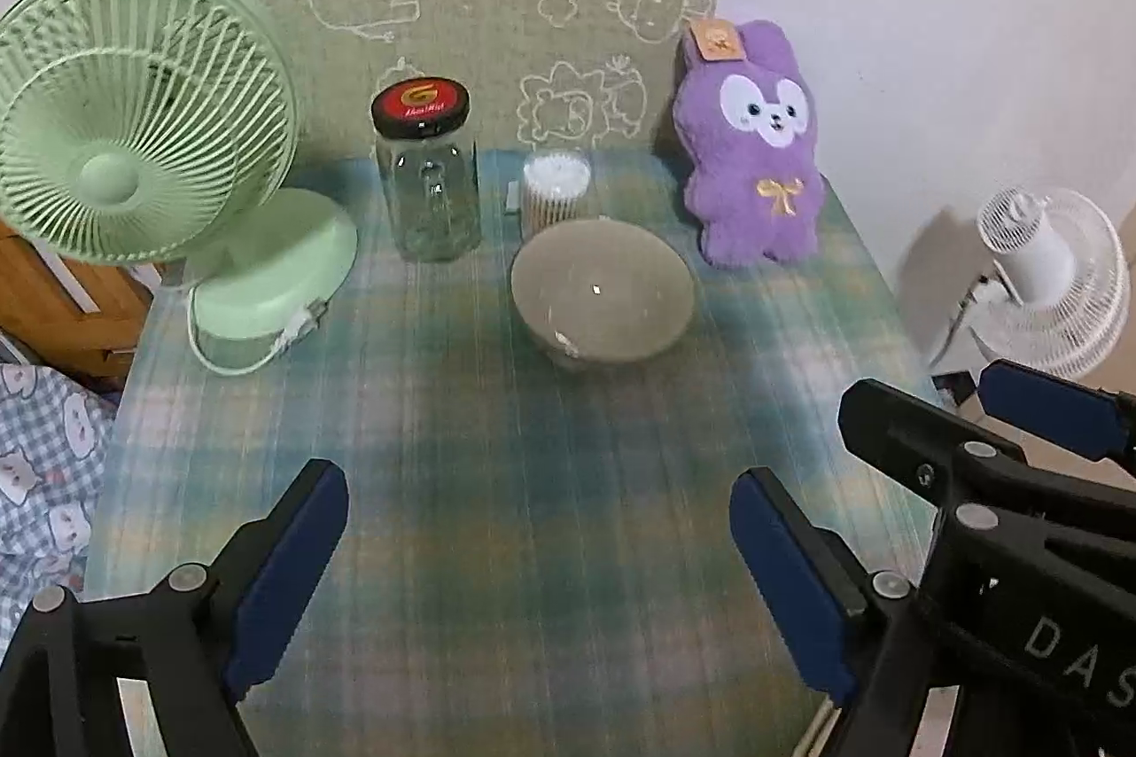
Operator: Horizontally, relative to the large beige bowl at (596, 289), is the green desk fan left or right in the picture?
Robot: left
Operator: Toward the green desk fan: must the purple plush toy shift left or right in the frame?
Robot: left
Operator: To bring the black lid to the green desk fan, should the robot move it toward the left or the right side of the image?
Robot: left
Operator: Considering only the image's vertical axis, to reach the black lid, which way does the large beige bowl at (596, 289) need to move?
Robot: up
Operator: Quick check: is the large beige bowl at (596, 289) narrow enough for fingers that open to 6 cm? Return a boolean.
Robot: false
Operator: To reach the large beige bowl at (596, 289) in this image, which way should the purple plush toy go vertically?
Robot: down
Operator: In the image, to move the green desk fan to the large beige bowl at (596, 289), is the direction down or up?
Robot: down
